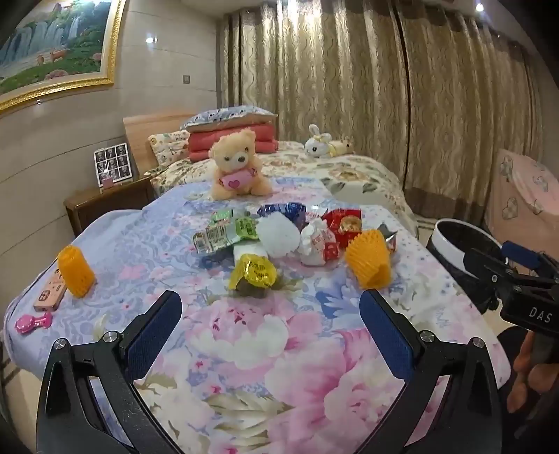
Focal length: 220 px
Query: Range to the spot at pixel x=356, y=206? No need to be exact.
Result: It's 54 centimetres away.
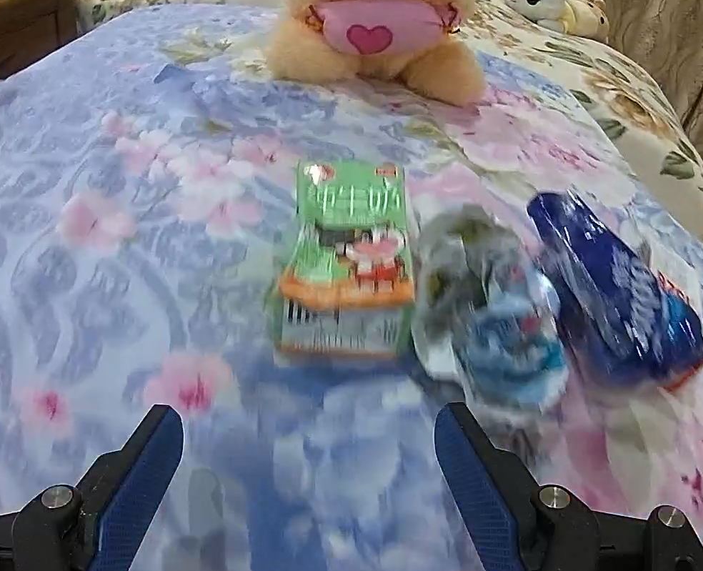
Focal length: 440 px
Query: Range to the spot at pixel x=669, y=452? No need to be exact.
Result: It's 16 centimetres away.
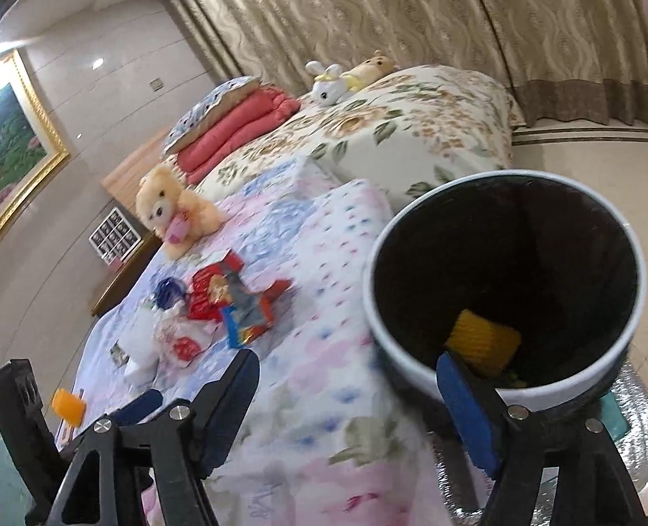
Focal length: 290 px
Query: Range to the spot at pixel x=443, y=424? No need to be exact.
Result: It's 16 centimetres away.
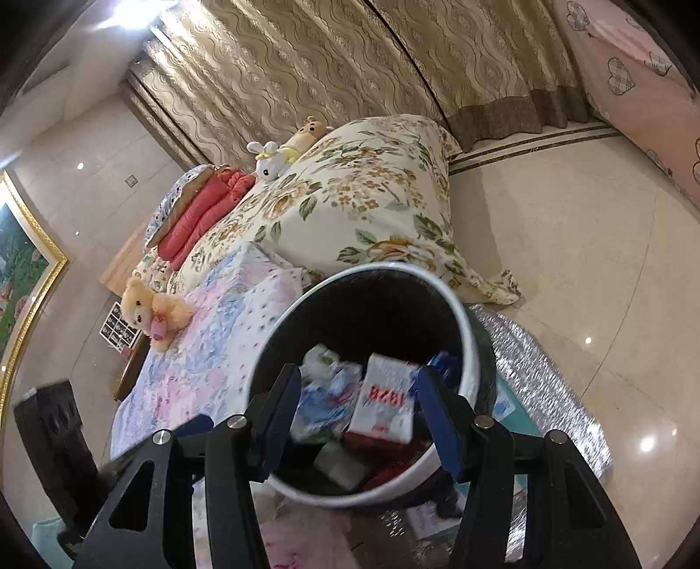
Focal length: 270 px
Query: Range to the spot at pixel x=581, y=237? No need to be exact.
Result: It's 63 centimetres away.
